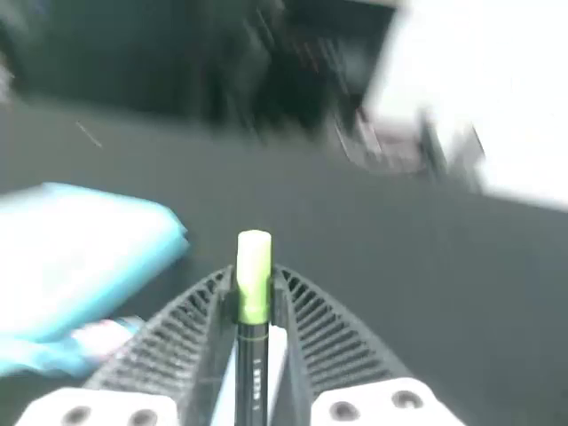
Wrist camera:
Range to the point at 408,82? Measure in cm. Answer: The point at 408,82 sits 166.9 cm from the camera.
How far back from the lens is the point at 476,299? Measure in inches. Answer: The point at 476,299 sits 14.4 in from the camera.
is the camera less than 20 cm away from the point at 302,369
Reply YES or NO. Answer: YES
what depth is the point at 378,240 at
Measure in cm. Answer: Looking through the camera, the point at 378,240 is about 40.7 cm away.
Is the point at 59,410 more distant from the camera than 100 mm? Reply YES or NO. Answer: NO
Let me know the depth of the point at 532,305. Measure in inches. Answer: In camera coordinates, the point at 532,305 has a depth of 14.6 in.
